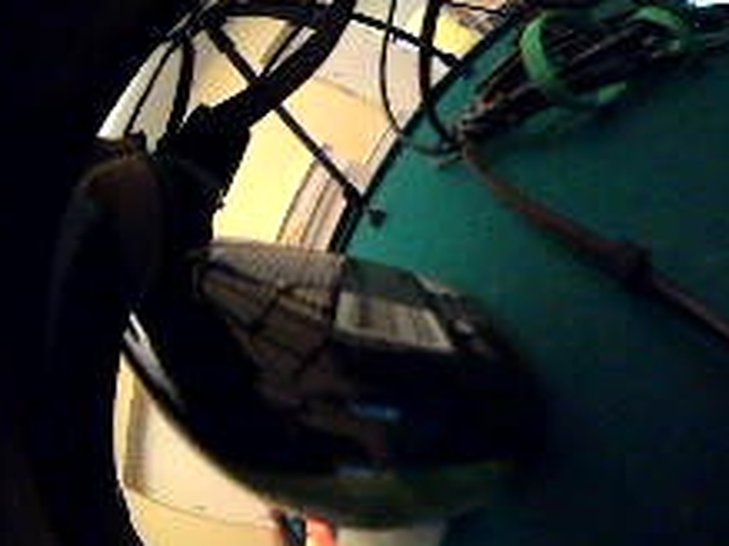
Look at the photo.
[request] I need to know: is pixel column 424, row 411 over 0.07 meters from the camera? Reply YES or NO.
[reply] NO
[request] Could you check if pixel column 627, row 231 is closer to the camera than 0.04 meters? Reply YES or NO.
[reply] NO
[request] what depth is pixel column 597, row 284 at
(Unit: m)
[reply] 0.065 meters
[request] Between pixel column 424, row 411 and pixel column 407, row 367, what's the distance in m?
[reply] 0.015 meters
